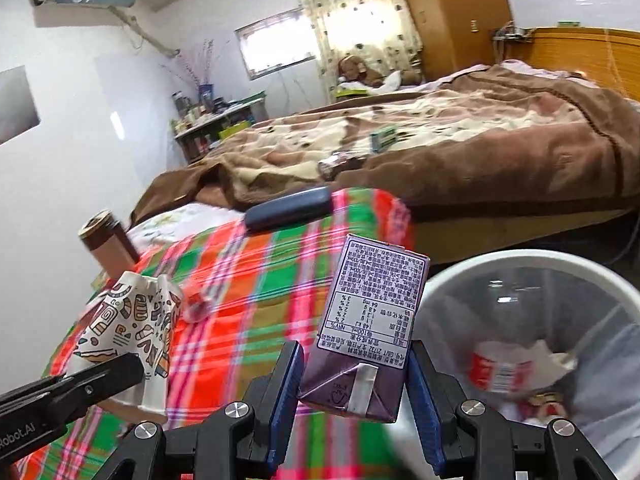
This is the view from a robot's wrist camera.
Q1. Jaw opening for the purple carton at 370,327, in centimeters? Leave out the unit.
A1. 3.2

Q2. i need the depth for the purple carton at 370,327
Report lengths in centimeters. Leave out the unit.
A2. 11.0

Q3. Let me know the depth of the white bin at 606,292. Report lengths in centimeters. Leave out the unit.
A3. 21.4

